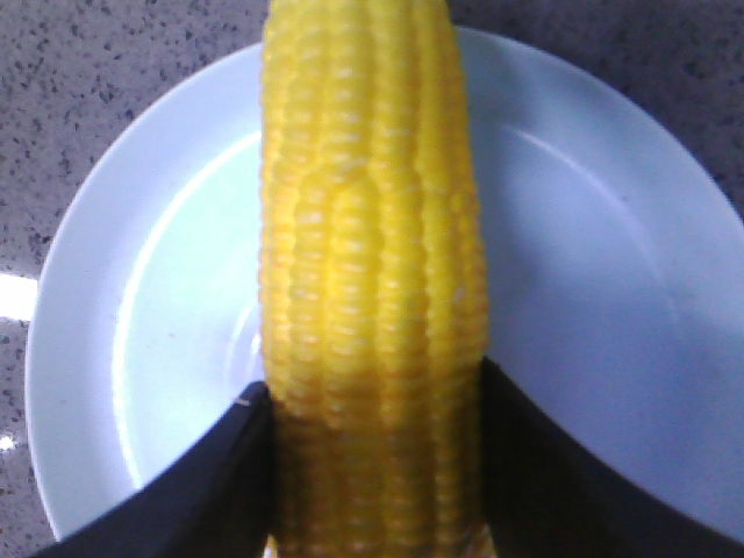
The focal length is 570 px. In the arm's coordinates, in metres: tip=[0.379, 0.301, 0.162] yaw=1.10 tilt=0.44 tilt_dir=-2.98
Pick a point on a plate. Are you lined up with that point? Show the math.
Plate: at (616, 241)
Going straight down, the gripper lands at: (383, 422)
Offset right in the picture ≈ 0.048 m
Offset up in the picture ≈ 0.036 m
Picture right, in the arm's axes = (cos(yaw), sin(yaw)) = (cos(1.10), sin(1.10)) = (0.454, 0.891)
Picture up, in the arm's axes = (-sin(yaw), cos(yaw)) = (-0.891, 0.454)
Move = offset right × picture right + offset up × picture up = 0.048 × (0.454, 0.891) + 0.036 × (-0.891, 0.454) = (-0.010, 0.059) m
Target = tip + move = (0.379, 0.301) + (-0.010, 0.059) = (0.369, 0.360) m
Distance to move = √((-0.010)² + 0.059²) = 0.060 m
Lined up (within 0.02 m)? 0.060 ≥ 0.02, so no
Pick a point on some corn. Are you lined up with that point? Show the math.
Corn: at (376, 305)
Going straight down, the gripper lands at: (383, 422)
Offset right in the picture ≈ 0.004 m
Offset up in the picture ≈ 0.026 m
Picture right, in the arm's axes = (cos(yaw), sin(yaw)) = (cos(1.10), sin(1.10)) = (0.454, 0.891)
Picture up, in the arm's axes = (-sin(yaw), cos(yaw)) = (-0.891, 0.454)
Move = offset right × picture right + offset up × picture up = 0.004 × (0.454, 0.891) + 0.026 × (-0.891, 0.454) = (-0.021, 0.015) m
Target = tip + move = (0.379, 0.301) + (-0.021, 0.015) = (0.358, 0.316) m
Distance to move = √((-0.021)² + 0.015²) = 0.026 m
Lined up (within 0.02 m)? 0.026 ≥ 0.02, so no
